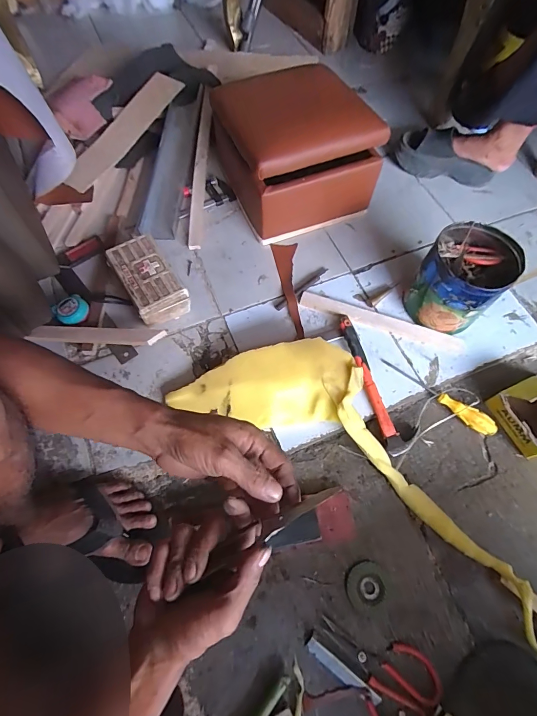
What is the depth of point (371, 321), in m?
0.716
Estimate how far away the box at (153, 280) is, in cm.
69.8
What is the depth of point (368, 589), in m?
0.535
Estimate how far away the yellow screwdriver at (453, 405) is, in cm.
65.6
